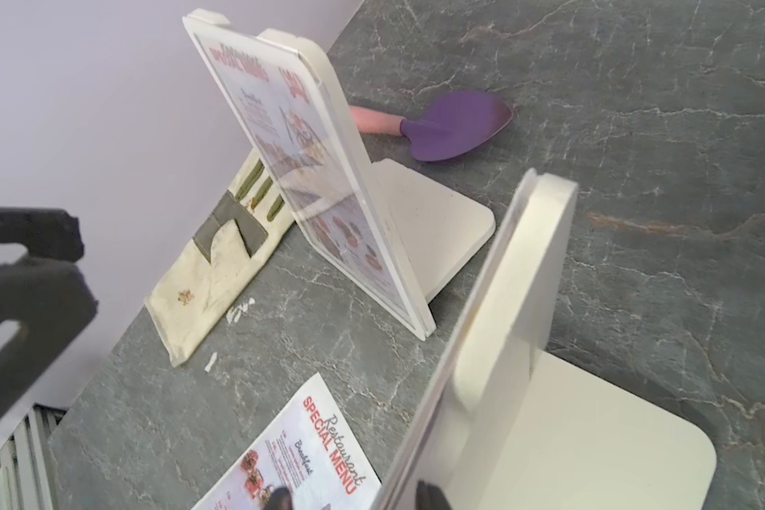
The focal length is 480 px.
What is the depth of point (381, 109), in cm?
49.5
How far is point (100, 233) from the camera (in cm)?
56.4
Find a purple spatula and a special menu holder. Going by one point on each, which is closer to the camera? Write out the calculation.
Purple spatula: at (463, 119), depth ~ 41.5 cm
Special menu holder: at (393, 228), depth ~ 27.7 cm
Comparison: 27.7 < 41.5
Answer: special menu holder
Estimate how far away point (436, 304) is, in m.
0.363
